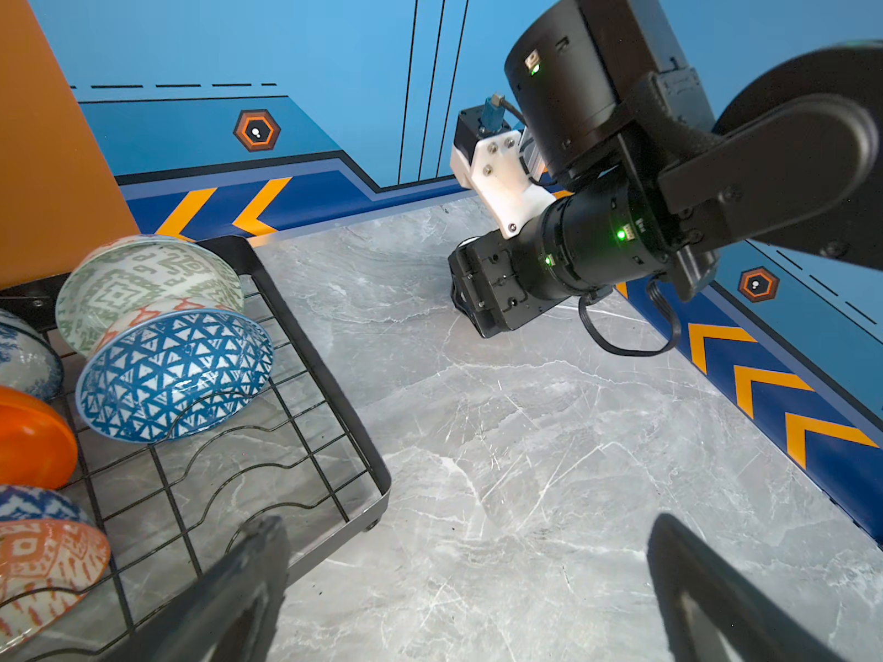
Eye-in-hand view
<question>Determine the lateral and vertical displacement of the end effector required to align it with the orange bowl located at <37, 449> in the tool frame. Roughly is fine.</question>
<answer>It's 11 inches to the left and 3 inches down.</answer>
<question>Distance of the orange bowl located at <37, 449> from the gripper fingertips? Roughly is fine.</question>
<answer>I'd put it at 12 inches.</answer>
